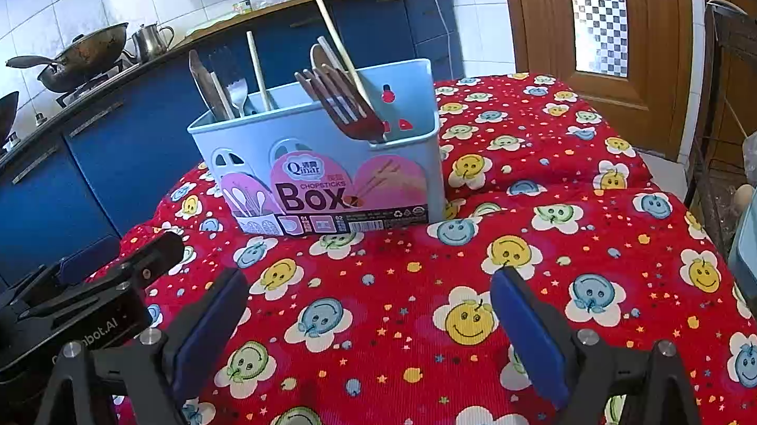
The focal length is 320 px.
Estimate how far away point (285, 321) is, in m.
0.184
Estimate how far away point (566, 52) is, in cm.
114.1
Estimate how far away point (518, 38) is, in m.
1.262
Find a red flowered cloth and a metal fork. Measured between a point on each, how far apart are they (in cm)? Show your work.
Red flowered cloth: at (370, 371), depth ≈ 14.4 cm
Metal fork: at (341, 100), depth ≈ 17.2 cm
Gap across the image ≈ 14.2 cm
Depth gap = 17.2 - 14.4 = 2.8 cm
Straight-line distance = sqrt(gap across the image^2 + depth gap^2) = sqrt(14.2^2 + 2.8^2) = 14.5 cm
